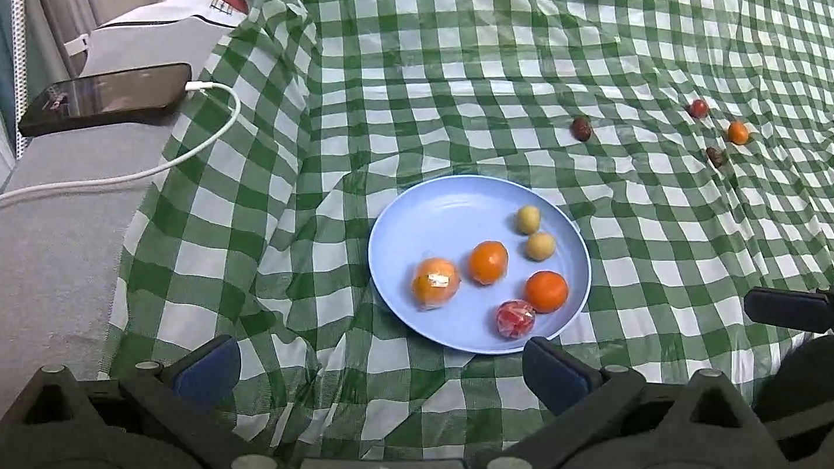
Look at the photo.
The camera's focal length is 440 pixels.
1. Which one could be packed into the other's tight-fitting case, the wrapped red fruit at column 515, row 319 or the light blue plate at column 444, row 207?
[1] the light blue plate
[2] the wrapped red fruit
2
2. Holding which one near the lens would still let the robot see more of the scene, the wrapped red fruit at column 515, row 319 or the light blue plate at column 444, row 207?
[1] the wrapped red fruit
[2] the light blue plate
1
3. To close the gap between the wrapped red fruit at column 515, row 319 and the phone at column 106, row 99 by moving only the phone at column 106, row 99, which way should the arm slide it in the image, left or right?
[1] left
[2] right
2
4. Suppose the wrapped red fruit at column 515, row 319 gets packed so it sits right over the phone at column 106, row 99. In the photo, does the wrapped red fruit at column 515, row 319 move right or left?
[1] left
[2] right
1
